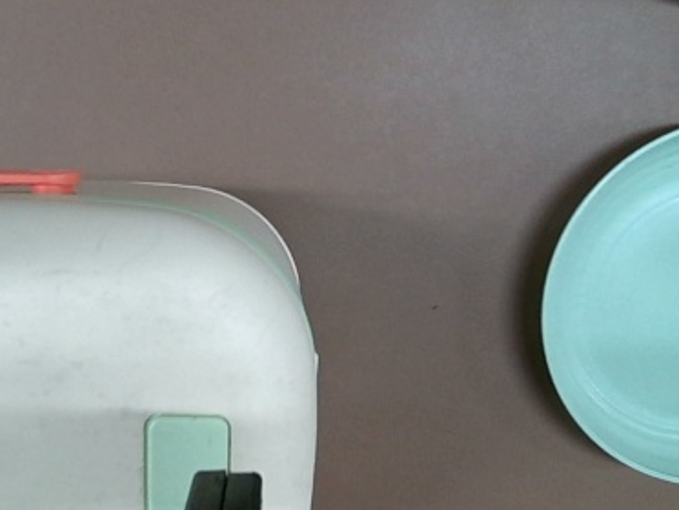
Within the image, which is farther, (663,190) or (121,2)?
(663,190)

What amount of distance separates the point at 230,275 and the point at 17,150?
217 millimetres

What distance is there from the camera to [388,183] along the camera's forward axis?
0.380 m

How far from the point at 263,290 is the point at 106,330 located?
0.158 ft

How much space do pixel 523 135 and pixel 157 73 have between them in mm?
196

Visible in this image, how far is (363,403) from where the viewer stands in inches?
15.73

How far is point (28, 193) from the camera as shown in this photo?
8.82 inches

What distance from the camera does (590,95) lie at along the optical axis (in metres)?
0.381

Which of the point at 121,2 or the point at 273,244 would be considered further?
the point at 121,2

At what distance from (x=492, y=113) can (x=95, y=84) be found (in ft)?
0.690

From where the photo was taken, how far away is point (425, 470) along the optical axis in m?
0.409

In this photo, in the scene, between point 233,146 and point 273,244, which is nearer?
point 273,244

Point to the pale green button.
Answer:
(188, 474)

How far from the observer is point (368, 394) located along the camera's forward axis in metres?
0.399

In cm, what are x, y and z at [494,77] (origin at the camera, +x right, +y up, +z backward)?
(8.0, 9.3, -37.5)

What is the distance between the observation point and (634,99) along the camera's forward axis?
38.3cm

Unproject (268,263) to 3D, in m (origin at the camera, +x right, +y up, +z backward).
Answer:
(-0.023, -0.003, -0.225)

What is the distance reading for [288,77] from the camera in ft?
1.206
